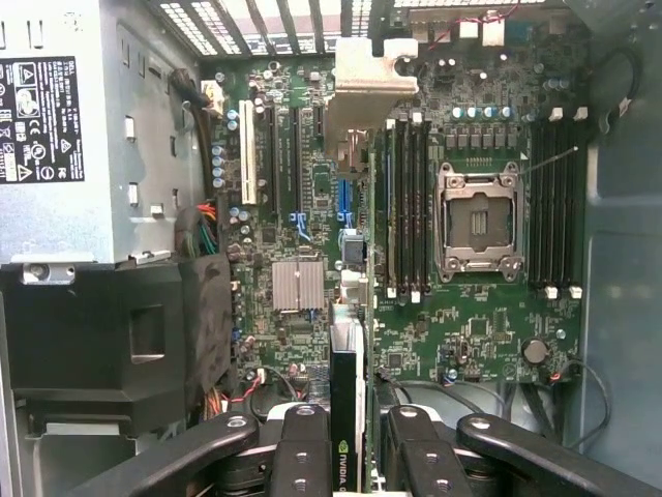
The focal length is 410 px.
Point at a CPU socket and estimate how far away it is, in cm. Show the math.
Position in the image: (479, 207)
Opposite edges: (479, 174), (479, 271)
Apparent size = 271 - 174 = 97 px
Real size: about 8.3 cm
Depth = focal length * real size / apparent size = 410 * 8.3 / 97 = 35.1 cm
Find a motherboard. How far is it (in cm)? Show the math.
Position in the image: (479, 183)
Opposite edges: (226, 195), (583, 203)
Apparent size = sqrt((583 - 226)^2 + (203 - 195)^2) = 357 px
Real size: about 30.7 cm
Depth = focal length * real size / apparent size = 410 * 30.7 / 357 = 35.3 cm
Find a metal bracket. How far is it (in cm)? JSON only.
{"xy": [368, 83], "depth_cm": 11.5}
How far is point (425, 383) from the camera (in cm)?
36.0
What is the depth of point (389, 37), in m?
0.329
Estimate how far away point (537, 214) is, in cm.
34.5
